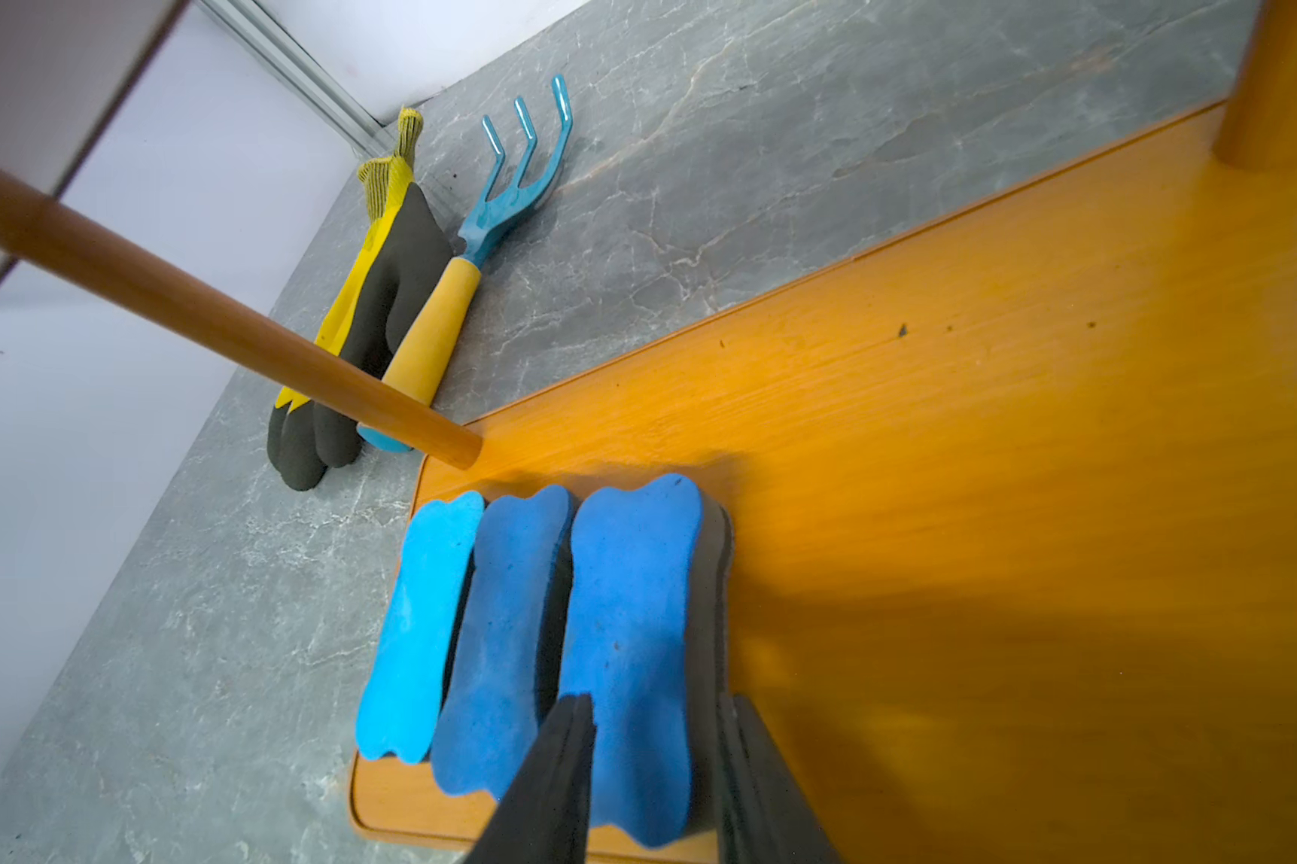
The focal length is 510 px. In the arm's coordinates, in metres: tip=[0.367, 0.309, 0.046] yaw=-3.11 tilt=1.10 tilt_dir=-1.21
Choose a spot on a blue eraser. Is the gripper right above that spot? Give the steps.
Blue eraser: pixel (640, 649)
Going straight down, the gripper lands at: (655, 728)
Error right in the picture ≈ -0.003 m
Error up in the picture ≈ 0.013 m
Picture right, in the arm's axes = (cos(yaw), sin(yaw)) = (cos(-3.11), sin(-3.11)) = (-1.000, -0.032)
Picture up, in the arm's axes = (-sin(yaw), cos(yaw)) = (0.032, -1.000)
Move = error right × picture right + error up × picture up = -0.003 × (-1.000, -0.032) + 0.013 × (0.032, -1.000) = (0.003, -0.013) m
Goal = tip + move = (0.367, 0.309) + (0.003, -0.013) = (0.370, 0.296) m
Length of the move = √(0.003² + (-0.013)²) = 0.013 m
Lined up (within 0.02 m)? 0.013 < 0.02, so yes
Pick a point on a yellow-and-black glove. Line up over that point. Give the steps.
Yellow-and-black glove: pixel (381, 312)
Going straight down, the gripper lands at: (655, 728)
Error right in the picture ≈ -0.181 m
Error up in the picture ≈ 0.194 m
Picture right, in the arm's axes = (cos(yaw), sin(yaw)) = (cos(-3.11), sin(-3.11)) = (-1.000, -0.032)
Picture up, in the arm's axes = (-sin(yaw), cos(yaw)) = (0.032, -1.000)
Move = error right × picture right + error up × picture up = -0.181 × (-1.000, -0.032) + 0.194 × (0.032, -1.000) = (0.187, -0.188) m
Goal = tip + move = (0.367, 0.309) + (0.187, -0.188) = (0.554, 0.121) m
Length of the move = √(0.187² + (-0.188)²) = 0.265 m
Lined up before moving (within 0.02 m)? 0.265 ≥ 0.02, so no
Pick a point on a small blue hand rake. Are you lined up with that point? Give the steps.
Small blue hand rake: pixel (516, 172)
Going straight down, the gripper lands at: (655, 728)
Error right in the picture ≈ -0.112 m
Error up in the picture ≈ 0.282 m
Picture right, in the arm's axes = (cos(yaw), sin(yaw)) = (cos(-3.11), sin(-3.11)) = (-1.000, -0.032)
Picture up, in the arm's axes = (-sin(yaw), cos(yaw)) = (0.032, -1.000)
Move = error right × picture right + error up × picture up = -0.112 × (-1.000, -0.032) + 0.282 × (0.032, -1.000) = (0.121, -0.278) m
Goal = tip + move = (0.367, 0.309) + (0.121, -0.278) = (0.488, 0.031) m
Length of the move = √(0.121² + (-0.278)²) = 0.303 m
Lined up (within 0.02 m)? 0.303 ≥ 0.02, so no
